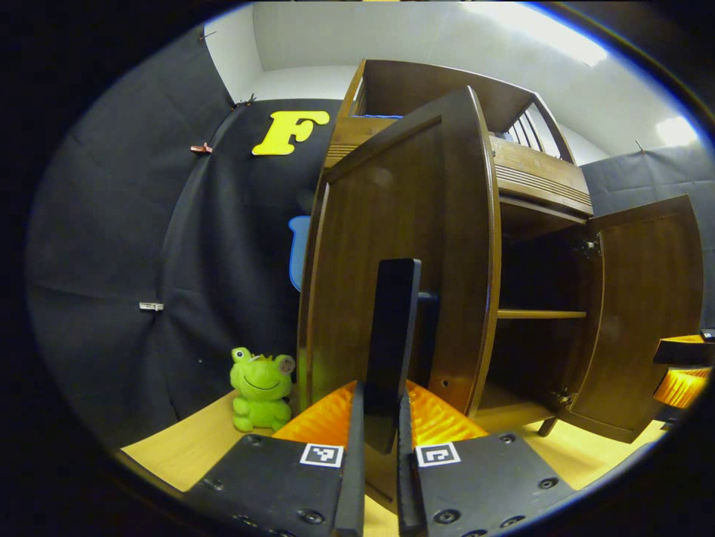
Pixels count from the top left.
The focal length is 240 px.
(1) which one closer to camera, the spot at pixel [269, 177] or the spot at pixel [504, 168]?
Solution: That's the spot at pixel [504, 168].
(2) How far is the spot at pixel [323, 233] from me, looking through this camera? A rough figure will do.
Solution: 36 centimetres from the camera.
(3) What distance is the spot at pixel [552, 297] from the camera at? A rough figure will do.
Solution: Somewhere near 46 centimetres.
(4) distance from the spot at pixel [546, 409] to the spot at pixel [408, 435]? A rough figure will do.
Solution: About 61 centimetres, straight-line.
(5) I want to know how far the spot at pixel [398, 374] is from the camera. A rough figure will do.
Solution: 11 centimetres, roughly.
